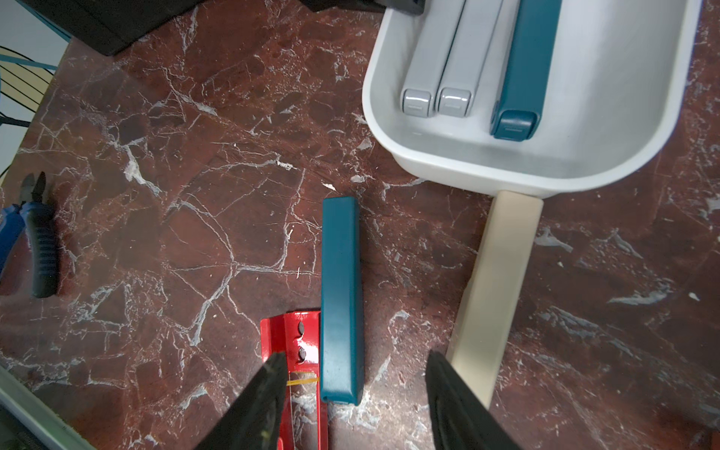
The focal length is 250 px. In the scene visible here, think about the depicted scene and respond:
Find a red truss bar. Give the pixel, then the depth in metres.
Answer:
[289,334], 0.219 metres

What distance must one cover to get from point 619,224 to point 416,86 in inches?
6.88

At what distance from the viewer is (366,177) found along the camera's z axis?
9.10 inches

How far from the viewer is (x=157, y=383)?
24.3cm

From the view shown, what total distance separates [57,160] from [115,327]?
0.240m

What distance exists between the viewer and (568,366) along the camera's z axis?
0.173m

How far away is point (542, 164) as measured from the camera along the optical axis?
19.3 cm

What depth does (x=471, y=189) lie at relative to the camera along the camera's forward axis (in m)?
0.193

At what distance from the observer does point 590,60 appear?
198 mm

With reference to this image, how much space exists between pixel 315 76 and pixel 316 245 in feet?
0.540

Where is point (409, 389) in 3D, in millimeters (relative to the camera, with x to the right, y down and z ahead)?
(42, 119, 193)

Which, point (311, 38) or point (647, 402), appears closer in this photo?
point (647, 402)

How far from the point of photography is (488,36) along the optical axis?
0.627 ft

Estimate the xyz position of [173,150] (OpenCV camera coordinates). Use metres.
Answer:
(-0.208, -0.076, 0.291)

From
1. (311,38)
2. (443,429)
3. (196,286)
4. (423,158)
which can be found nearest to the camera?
(443,429)

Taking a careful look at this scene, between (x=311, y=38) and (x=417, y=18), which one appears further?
(x=311, y=38)

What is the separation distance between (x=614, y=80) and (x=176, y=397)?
42.8 cm

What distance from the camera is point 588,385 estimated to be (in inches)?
6.65

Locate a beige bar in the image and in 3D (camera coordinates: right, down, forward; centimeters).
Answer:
(495,287), at (9.1, 3.9, 16.2)
